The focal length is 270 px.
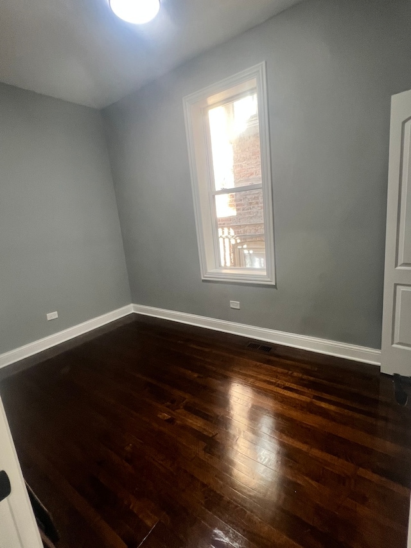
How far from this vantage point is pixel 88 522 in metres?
1.29

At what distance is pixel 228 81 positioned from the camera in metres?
2.55

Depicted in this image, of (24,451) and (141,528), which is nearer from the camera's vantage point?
(141,528)

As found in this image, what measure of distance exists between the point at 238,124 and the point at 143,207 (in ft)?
5.20

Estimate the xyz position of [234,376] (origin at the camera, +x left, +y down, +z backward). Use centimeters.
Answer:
(-25, 89, -232)

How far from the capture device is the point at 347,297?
235 centimetres

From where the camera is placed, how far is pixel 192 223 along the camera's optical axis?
10.5ft

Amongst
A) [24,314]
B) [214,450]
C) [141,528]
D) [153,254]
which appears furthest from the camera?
[153,254]

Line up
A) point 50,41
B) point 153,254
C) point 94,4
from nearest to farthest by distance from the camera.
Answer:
point 94,4, point 50,41, point 153,254

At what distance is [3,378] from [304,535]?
2879 mm

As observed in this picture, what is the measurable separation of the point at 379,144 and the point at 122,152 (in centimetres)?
299

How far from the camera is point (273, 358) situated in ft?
8.43

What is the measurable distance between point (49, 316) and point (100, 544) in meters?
2.63

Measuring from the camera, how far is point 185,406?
202cm

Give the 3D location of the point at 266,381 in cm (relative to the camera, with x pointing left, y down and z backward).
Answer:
(-50, 89, -222)

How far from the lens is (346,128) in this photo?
6.88ft

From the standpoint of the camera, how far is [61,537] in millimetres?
1235

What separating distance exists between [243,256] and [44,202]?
2.43m

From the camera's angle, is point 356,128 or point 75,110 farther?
point 75,110

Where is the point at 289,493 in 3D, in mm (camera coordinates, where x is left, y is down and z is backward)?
(-420, 1097, -1340)

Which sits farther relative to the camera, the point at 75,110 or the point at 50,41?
the point at 75,110

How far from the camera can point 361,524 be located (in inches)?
46.9

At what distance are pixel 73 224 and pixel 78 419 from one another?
239 centimetres
